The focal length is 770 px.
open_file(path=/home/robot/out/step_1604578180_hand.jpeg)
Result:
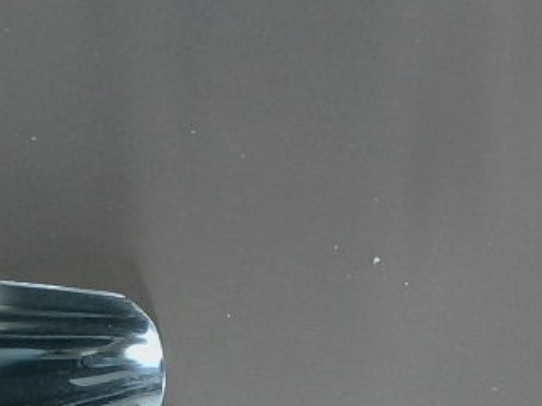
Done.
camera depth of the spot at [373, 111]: 35.3cm
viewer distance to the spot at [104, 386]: 33.0cm
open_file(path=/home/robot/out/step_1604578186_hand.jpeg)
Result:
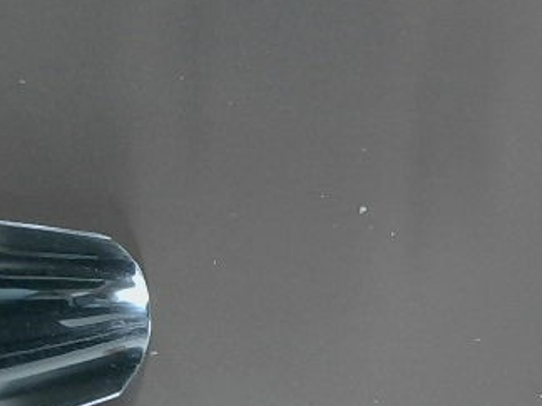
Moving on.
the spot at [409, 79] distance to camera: 35.6cm
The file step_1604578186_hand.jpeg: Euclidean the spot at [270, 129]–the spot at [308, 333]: 9.4cm
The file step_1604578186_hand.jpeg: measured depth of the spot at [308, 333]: 34.8cm
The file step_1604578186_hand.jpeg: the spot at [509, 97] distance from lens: 35.8cm
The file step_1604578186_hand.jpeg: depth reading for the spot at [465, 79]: 35.7cm
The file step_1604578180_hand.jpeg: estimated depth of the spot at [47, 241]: 34.3cm
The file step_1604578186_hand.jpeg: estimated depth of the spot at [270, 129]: 35.2cm
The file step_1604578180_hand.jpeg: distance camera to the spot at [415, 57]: 35.6cm
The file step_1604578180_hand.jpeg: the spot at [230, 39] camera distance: 35.3cm
